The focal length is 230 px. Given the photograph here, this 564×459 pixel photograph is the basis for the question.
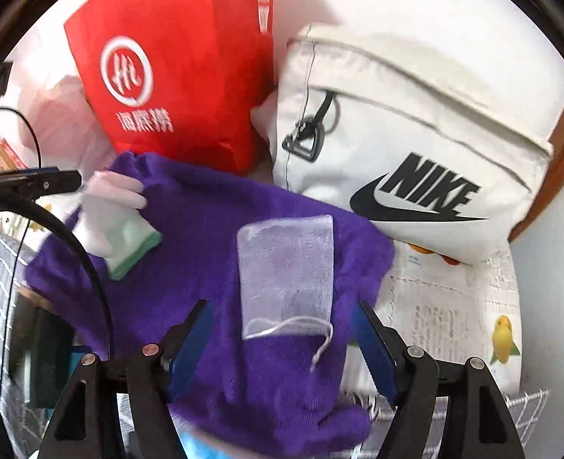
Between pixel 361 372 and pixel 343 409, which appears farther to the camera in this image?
pixel 361 372

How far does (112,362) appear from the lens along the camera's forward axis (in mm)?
59

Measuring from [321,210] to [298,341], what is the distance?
115mm

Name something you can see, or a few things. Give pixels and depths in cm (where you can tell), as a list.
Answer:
- translucent white mesh drawstring pouch (286, 274)
- fuzzy purple towel (211, 258): 21.1 cm

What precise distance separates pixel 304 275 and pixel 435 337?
148mm

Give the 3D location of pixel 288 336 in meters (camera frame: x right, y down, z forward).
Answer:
(0.005, 0.083, 0.165)

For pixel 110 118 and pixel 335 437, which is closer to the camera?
pixel 335 437

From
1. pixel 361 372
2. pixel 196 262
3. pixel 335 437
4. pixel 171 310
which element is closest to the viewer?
pixel 335 437

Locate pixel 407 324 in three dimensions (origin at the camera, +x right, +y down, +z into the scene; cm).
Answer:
(11.8, 8.8, 18.1)

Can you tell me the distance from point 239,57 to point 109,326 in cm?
27.6

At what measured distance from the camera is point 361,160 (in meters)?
0.175

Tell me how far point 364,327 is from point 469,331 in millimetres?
193

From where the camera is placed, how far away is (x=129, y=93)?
17.5 centimetres

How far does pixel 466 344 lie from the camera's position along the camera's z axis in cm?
16.2

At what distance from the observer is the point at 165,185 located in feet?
0.852

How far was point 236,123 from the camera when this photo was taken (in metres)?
0.208

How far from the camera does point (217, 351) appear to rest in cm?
16.3

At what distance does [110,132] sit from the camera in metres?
0.244
